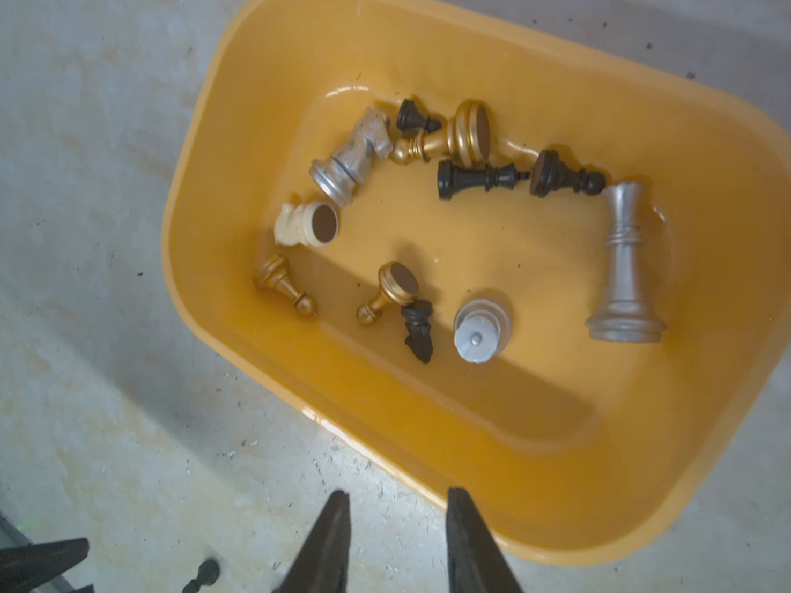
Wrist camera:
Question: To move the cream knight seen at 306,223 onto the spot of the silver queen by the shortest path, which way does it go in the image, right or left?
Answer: right

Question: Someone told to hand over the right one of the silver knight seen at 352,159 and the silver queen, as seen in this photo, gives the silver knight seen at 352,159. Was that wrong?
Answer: yes

